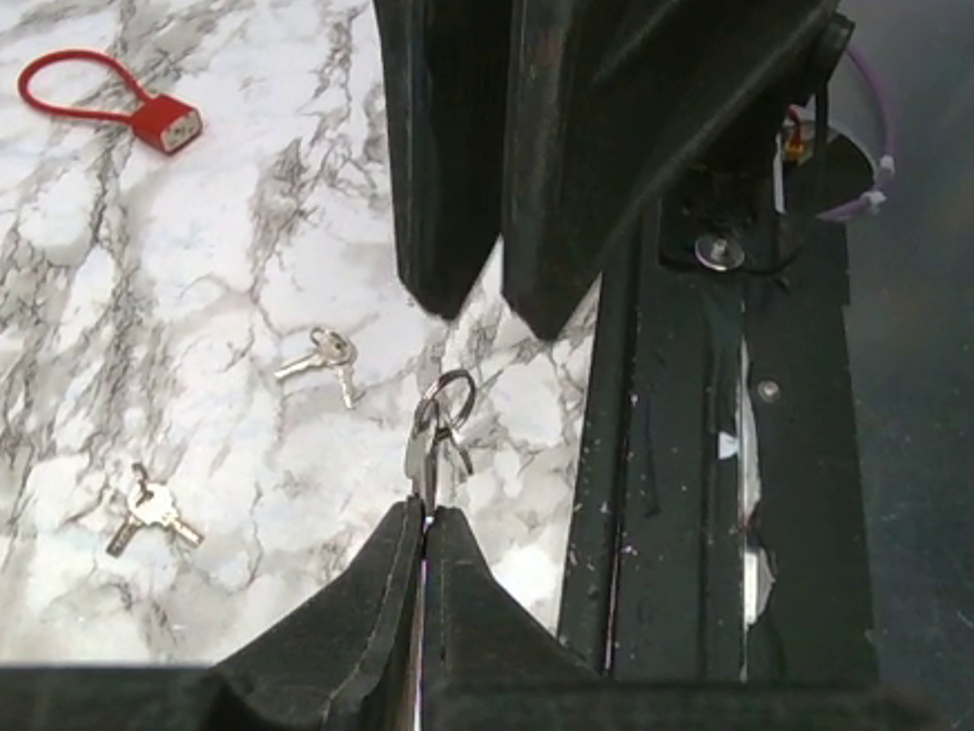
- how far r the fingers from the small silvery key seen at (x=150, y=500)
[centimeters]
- Distance is 32.6cm.
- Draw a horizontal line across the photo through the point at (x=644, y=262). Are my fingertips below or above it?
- In the photo, the fingertips are below the point at (x=644, y=262).
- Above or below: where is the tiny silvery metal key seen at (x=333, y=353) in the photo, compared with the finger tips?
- In the photo, the tiny silvery metal key seen at (x=333, y=353) is above the finger tips.
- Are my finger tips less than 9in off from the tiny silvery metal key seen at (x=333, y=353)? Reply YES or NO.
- NO.
